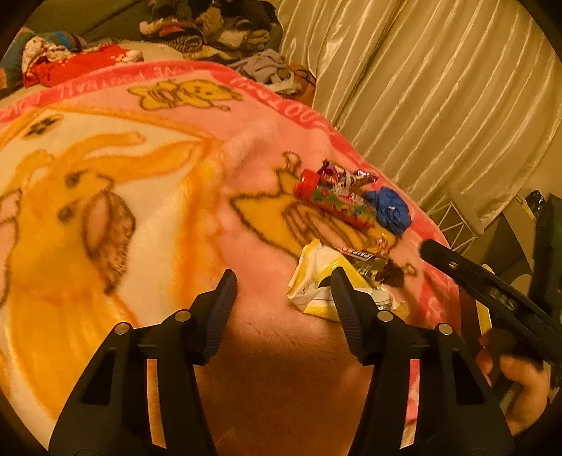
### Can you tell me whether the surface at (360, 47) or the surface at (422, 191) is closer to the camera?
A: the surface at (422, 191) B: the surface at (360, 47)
B

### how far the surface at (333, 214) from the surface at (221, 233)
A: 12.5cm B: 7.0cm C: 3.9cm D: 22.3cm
A

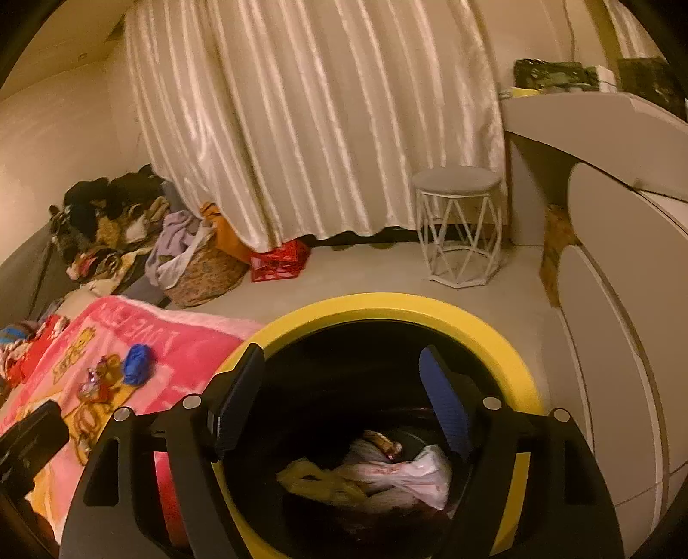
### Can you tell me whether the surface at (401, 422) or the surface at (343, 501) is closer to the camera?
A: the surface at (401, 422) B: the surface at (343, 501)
B

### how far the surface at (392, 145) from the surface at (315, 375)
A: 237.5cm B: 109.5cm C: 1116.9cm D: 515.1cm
B

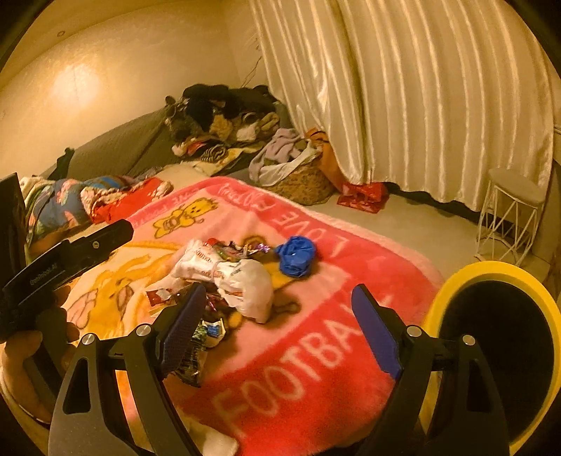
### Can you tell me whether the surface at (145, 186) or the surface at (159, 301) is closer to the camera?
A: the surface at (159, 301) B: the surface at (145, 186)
A

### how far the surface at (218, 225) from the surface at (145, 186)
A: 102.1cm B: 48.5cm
A

